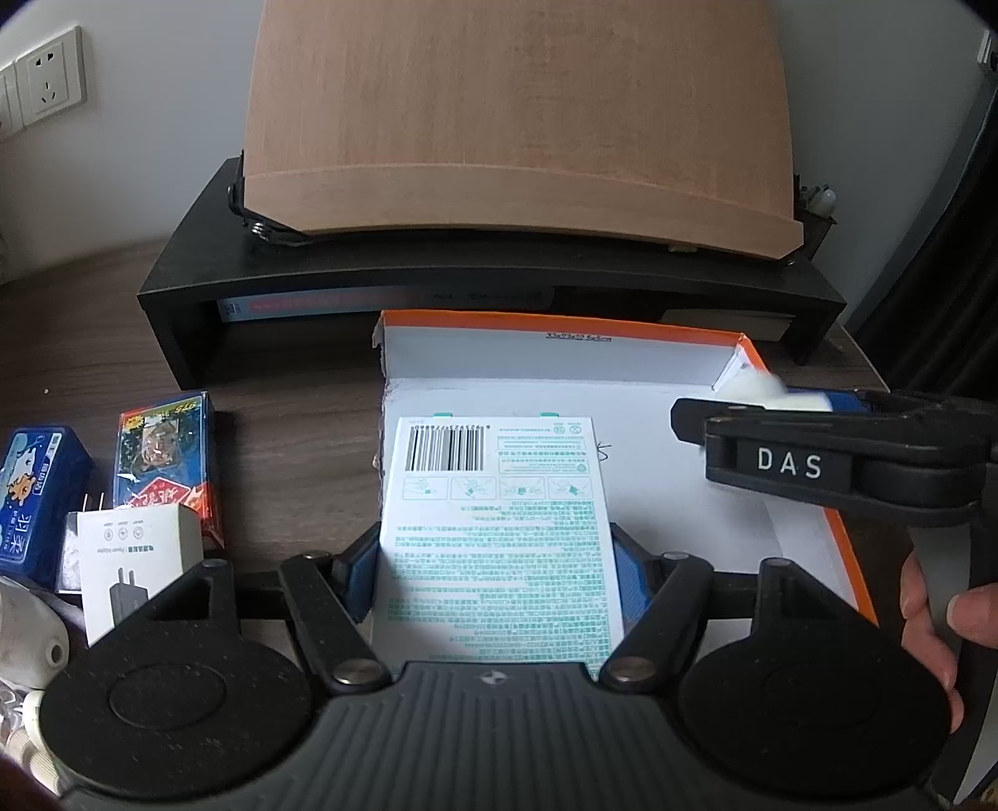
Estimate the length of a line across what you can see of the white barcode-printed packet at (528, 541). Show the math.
Real size ≈ 6.6 cm
Edges: (380, 538), (612, 544)
Size in the image = √((612 - 380)² + (544 - 538)²) = 232 px
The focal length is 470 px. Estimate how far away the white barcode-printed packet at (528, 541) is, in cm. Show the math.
Depth = focal length · real size / size in the image = 470 · 6.6 / 232 = 13.4 cm
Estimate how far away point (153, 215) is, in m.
0.323
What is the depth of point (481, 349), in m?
0.255
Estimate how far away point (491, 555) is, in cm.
12.4
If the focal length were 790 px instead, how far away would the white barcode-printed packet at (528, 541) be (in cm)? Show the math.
Depth = focal length · real size / size in the image = 790 · 6.6 / 232 = 22.5 cm
